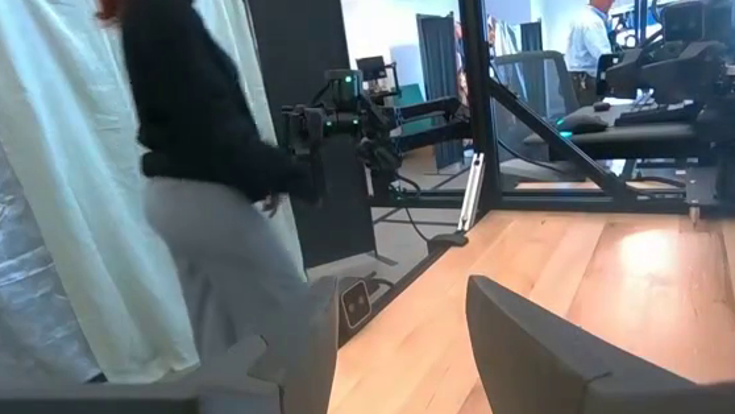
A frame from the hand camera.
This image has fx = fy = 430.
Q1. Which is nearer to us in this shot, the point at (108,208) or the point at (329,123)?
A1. point at (329,123)

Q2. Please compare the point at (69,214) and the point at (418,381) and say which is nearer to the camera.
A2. point at (418,381)

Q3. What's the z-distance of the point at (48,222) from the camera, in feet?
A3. 5.4

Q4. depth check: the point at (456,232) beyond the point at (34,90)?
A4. no

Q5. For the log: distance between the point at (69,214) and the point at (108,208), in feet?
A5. 0.5

